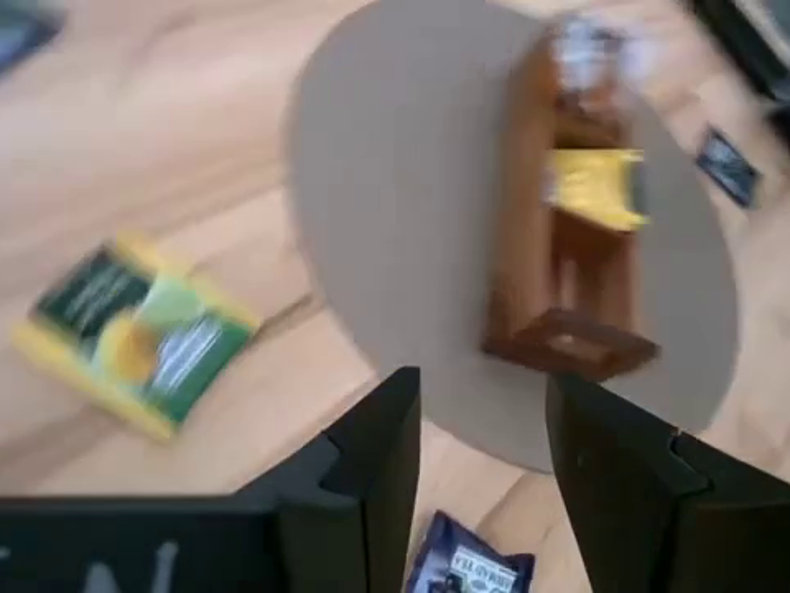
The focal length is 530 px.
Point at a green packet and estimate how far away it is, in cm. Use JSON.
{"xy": [134, 330], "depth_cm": 23.0}
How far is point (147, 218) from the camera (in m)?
0.25
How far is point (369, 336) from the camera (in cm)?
28.1
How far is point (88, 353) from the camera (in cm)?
22.0
